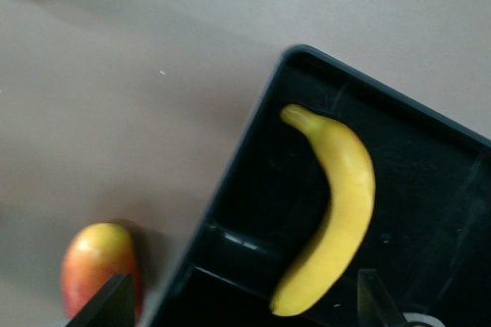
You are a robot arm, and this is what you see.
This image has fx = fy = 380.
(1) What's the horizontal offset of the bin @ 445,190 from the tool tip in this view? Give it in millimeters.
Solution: My estimate is 164 mm to the right.
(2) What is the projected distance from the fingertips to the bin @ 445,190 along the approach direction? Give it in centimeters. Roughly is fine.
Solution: Looks like 17 cm.
